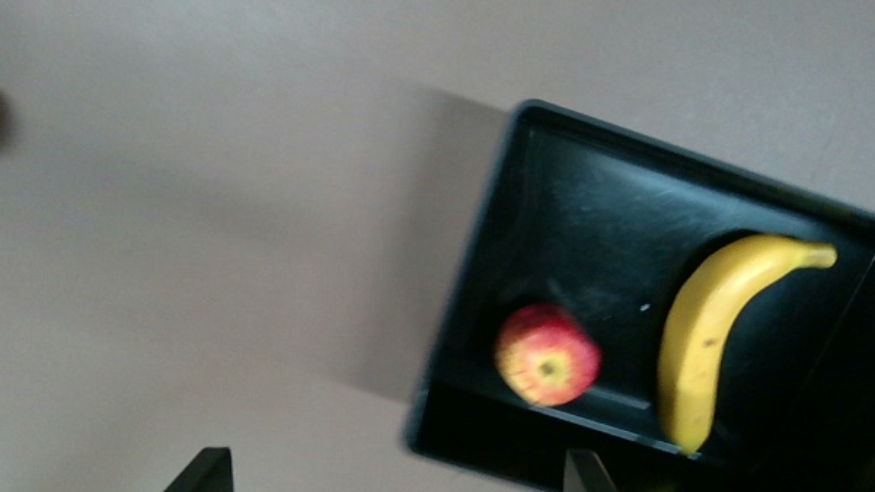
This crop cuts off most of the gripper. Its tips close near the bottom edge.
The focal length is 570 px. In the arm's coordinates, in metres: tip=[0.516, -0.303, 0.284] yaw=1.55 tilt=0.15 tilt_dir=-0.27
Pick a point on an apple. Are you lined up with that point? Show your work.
Apple: pixel (548, 358)
Spot straight below the gripper: (434, 259)
Error right in the picture: about 0.081 m
Error up in the picture: about -0.057 m
Picture right, in the arm's axes = (cos(yaw), sin(yaw)) = (cos(1.55), sin(1.55)) = (0.021, 1.000)
Picture up, in the arm's axes = (-sin(yaw), cos(yaw)) = (-1.000, 0.021)
Move = error right * picture right + error up * picture up = 0.081 * (0.021, 1.000) + (-0.057) * (-1.000, 0.021) = (0.059, 0.080) m
New position = tip + move = (0.516, -0.303) + (0.059, 0.080) = (0.575, -0.223) m
Length of the move = sqrt(0.059^2 + 0.080^2) = 0.099 m
Lined up (within 0.02 m)? 0.099 >= 0.02, so no
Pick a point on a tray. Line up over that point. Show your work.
Tray: pixel (599, 217)
Spot straight below the gripper: (434, 259)
Error right in the picture: about 0.127 m
Error up in the picture: about 0.033 m
Picture right, in the arm's axes = (cos(yaw), sin(yaw)) = (cos(1.55), sin(1.55)) = (0.021, 1.000)
Picture up, in the arm's axes = (-sin(yaw), cos(yaw)) = (-1.000, 0.021)
Move = error right * picture right + error up * picture up = 0.127 * (0.021, 1.000) + 0.033 * (-1.000, 0.021) = (-0.030, 0.128) m
New position = tip + move = (0.516, -0.303) + (-0.030, 0.128) = (0.486, -0.175) m
Length of the move = sqrt((-0.030)^2 + 0.128^2) = 0.131 m
Lined up already (within 0.02 m)? 0.131 >= 0.02, so no
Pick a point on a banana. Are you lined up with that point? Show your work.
Banana: pixel (738, 271)
Spot straight below the gripper: (434, 259)
Error right in the picture: about 0.220 m
Error up in the picture: about -0.002 m
Picture right, in the arm's axes = (cos(yaw), sin(yaw)) = (cos(1.55), sin(1.55)) = (0.021, 1.000)
Picture up, in the arm's axes = (-sin(yaw), cos(yaw)) = (-1.000, 0.021)
Move = error right * picture right + error up * picture up = 0.220 * (0.021, 1.000) + (-0.002) * (-1.000, 0.021) = (0.007, 0.220) m
New position = tip + move = (0.516, -0.303) + (0.007, 0.220) = (0.523, -0.083) m
Length of the move = sqrt(0.007^2 + 0.220^2) = 0.220 m
Lined up (within 0.02 m)? 0.220 >= 0.02, so no
